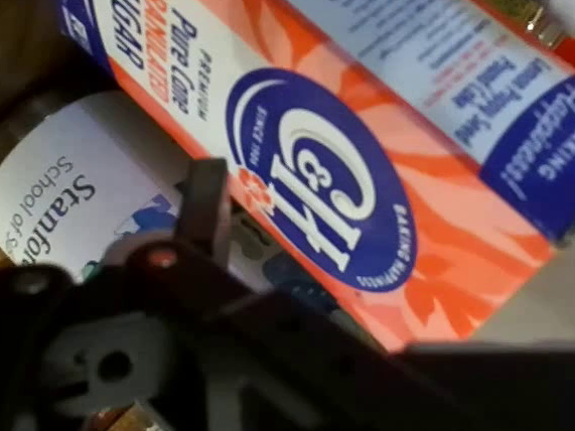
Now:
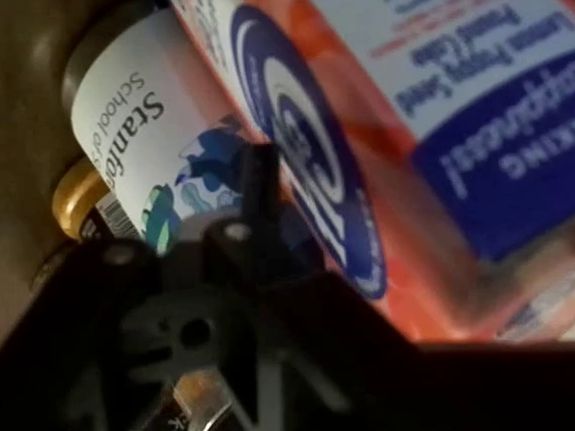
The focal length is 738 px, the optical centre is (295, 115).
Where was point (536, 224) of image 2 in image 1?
moved
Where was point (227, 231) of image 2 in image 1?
on the gripper
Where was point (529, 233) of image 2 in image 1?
moved
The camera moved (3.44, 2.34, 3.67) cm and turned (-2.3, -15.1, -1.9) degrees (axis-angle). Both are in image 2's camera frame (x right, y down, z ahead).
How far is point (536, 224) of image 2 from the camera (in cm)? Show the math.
Same point in image 1: it moved, so can't triangulate
Depth by eye ≈ 10.0 cm
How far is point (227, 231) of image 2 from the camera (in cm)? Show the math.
Same point in image 1: it moves with the camera, so can't triangulate
Depth by eye ≈ 12.1 cm
